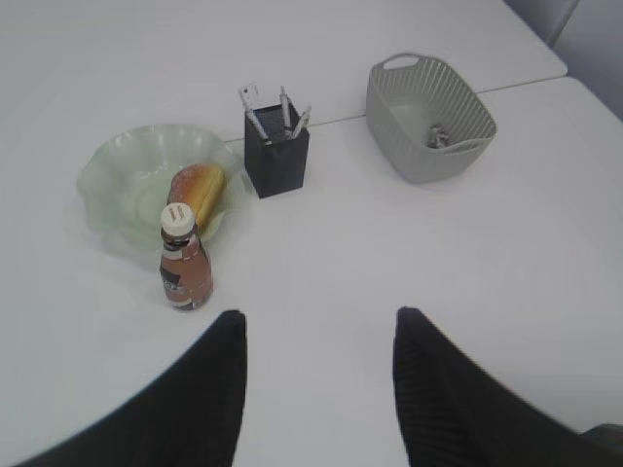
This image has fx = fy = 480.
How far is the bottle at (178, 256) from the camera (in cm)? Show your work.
True size ≈ 4.7 cm
Opposite edges: (161, 260), (205, 251)
Size in the image = √((205 − 161)² + (260 − 251)²) = 45 px
Depth = focal length × true size ÷ size in the image = 480 × 4.7 ÷ 45 = 50.1 cm
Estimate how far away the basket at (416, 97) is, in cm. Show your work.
True size ≈ 17.7 cm
Opposite edges: (380, 146), (467, 83)
Size in the image = √((467 − 380)² + (146 − 83)²) = 107 px
Depth = focal length × true size ÷ size in the image = 480 × 17.7 ÷ 107 = 79.4 cm
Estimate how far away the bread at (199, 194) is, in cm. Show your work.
True size ≈ 6.5 cm
Opposite edges: (171, 181), (216, 202)
Size in the image = √((216 − 171)² + (202 − 181)²) = 50 px
Depth = focal length × true size ÷ size in the image = 480 × 6.5 ÷ 50 = 62.4 cm
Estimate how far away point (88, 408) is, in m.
0.523
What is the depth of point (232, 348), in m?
0.099
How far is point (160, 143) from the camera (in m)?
0.706
